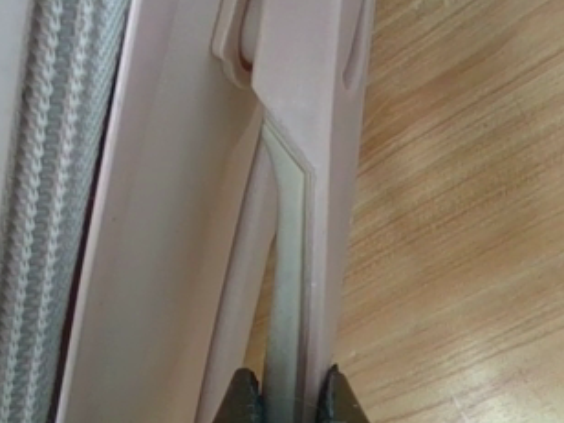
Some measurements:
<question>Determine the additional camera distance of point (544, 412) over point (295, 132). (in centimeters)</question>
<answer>5.8</answer>
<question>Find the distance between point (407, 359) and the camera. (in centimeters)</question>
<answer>20.1</answer>
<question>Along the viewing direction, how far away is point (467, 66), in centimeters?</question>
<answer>18.9</answer>
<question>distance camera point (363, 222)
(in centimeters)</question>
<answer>20.3</answer>
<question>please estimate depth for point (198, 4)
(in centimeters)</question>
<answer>13.3</answer>
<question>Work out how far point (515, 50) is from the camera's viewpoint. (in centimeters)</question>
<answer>18.4</answer>
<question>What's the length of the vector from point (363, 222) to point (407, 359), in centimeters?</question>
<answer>3.7</answer>
